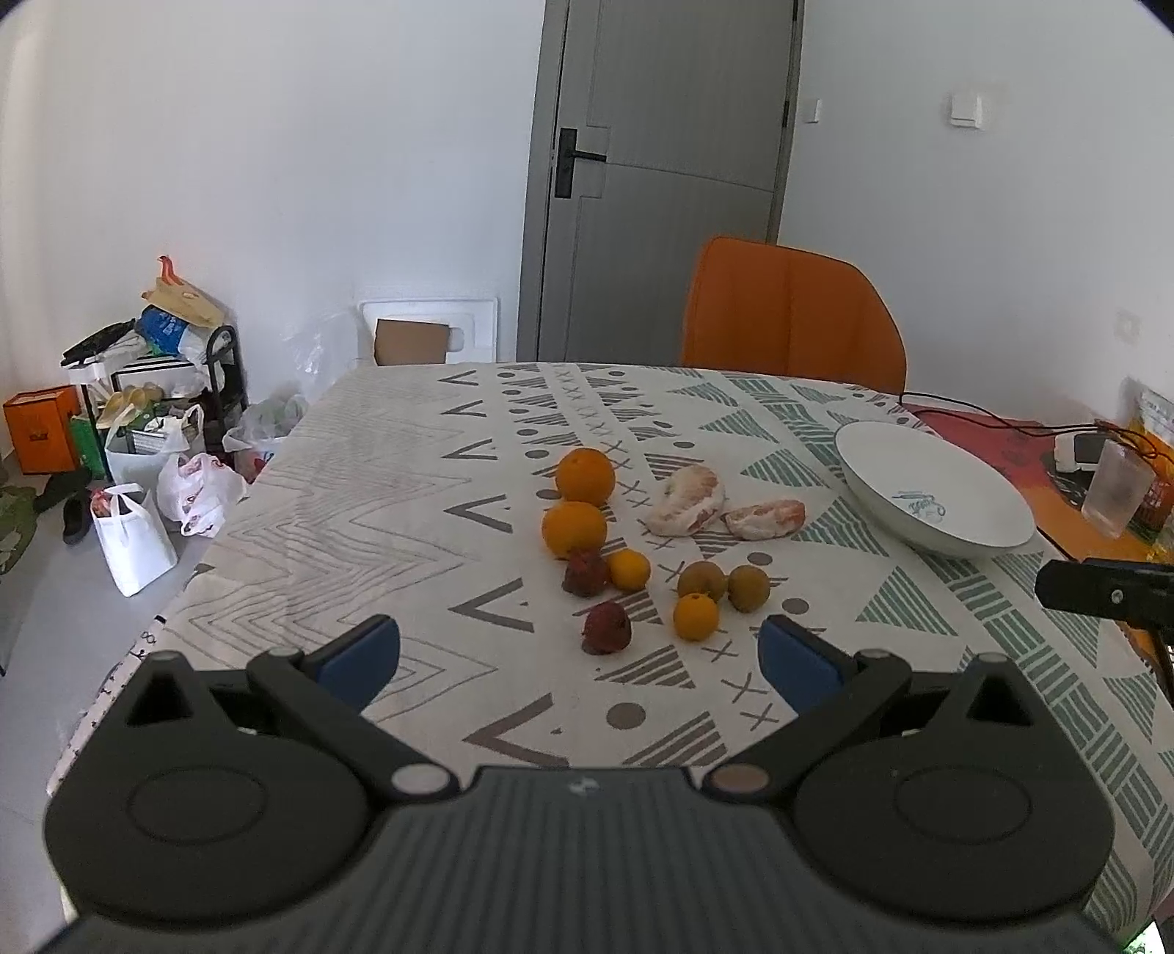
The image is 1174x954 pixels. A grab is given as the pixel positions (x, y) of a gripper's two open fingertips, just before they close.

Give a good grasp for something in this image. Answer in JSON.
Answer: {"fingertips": [[754, 504], [779, 553]]}

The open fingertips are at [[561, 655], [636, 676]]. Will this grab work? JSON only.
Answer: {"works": false, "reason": "misses"}

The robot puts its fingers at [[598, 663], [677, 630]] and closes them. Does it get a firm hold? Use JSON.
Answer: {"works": false, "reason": "slips"}

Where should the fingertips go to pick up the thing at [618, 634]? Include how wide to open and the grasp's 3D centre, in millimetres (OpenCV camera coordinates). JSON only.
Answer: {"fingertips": [[563, 628], [650, 644]], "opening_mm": 46, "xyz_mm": [13, 76, 277]}

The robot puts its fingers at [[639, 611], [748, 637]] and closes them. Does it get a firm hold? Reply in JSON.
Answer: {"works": true}

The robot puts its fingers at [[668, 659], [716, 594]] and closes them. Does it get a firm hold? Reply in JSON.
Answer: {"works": false, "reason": "blocked"}

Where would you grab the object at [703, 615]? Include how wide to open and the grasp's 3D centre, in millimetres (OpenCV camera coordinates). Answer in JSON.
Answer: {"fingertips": [[640, 611], [747, 634]], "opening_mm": 61, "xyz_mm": [61, 73, 290]}

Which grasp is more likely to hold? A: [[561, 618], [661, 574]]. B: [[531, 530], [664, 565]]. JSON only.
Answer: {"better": "B", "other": "slips"}

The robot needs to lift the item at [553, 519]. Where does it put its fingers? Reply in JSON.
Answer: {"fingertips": [[522, 558], [624, 538]]}

